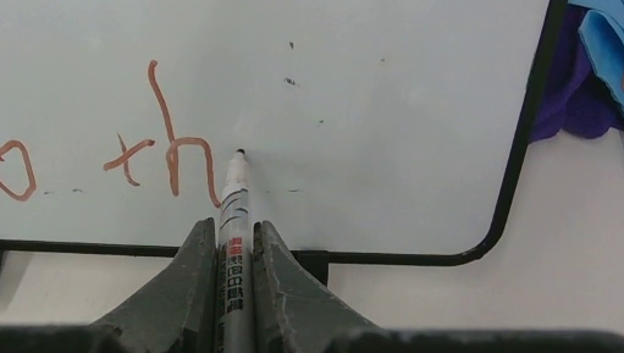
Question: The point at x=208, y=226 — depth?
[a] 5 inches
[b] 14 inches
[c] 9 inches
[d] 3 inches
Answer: a

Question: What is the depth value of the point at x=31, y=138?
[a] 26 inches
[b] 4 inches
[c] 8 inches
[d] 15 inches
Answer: c

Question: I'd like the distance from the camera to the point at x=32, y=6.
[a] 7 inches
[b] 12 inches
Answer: a

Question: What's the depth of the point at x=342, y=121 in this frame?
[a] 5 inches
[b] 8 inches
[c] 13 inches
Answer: b

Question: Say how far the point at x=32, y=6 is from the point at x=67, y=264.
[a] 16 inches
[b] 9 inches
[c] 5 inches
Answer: c

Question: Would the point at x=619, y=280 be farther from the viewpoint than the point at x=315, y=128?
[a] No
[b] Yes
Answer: b

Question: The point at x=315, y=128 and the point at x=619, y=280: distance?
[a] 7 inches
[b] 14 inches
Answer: a

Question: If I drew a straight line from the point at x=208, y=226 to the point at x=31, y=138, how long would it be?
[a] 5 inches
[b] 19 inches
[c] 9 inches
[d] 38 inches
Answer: a

